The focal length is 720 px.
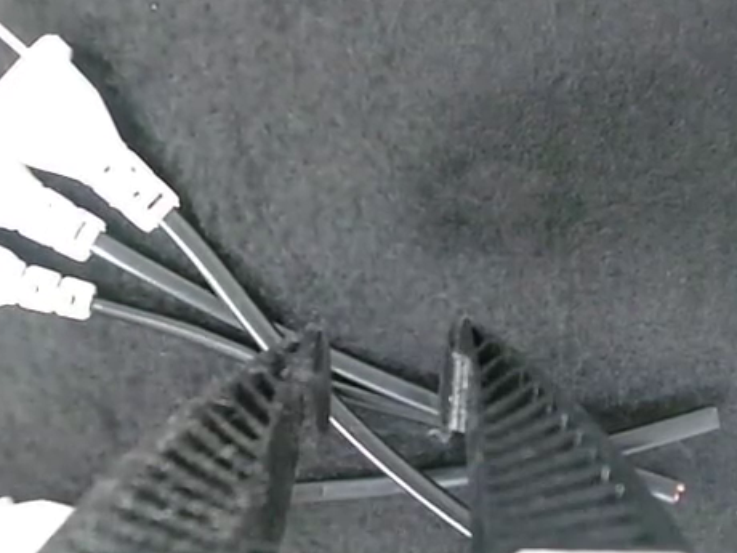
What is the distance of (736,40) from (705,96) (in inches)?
0.43

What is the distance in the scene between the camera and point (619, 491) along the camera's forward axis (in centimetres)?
9.0

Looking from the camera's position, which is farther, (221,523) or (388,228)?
(388,228)

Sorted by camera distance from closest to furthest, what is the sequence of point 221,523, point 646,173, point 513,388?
point 221,523 → point 513,388 → point 646,173

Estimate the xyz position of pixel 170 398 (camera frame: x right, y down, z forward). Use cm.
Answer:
(-4.3, 2.7, 16.1)

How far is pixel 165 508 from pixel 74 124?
0.08m

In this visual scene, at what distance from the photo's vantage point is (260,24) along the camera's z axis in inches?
5.39

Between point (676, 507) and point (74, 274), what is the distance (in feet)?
0.46

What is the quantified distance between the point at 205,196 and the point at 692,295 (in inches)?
3.95

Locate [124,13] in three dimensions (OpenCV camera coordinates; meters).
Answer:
(-0.046, -0.050, 0.139)

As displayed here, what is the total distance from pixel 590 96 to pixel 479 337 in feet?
0.17

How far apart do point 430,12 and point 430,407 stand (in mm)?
79

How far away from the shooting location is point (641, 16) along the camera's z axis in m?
0.13

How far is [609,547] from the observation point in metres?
0.08

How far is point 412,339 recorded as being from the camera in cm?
15.1

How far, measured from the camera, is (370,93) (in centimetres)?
13.9

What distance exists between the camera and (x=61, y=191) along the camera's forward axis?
147mm

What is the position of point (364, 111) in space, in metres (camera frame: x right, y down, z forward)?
(-0.001, -0.032, 0.139)

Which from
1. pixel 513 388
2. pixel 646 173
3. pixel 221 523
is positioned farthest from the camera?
pixel 646 173

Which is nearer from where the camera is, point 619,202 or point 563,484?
point 563,484

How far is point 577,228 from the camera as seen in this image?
0.14m

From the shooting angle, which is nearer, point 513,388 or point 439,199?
point 513,388

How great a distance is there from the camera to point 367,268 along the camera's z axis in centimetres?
14.8
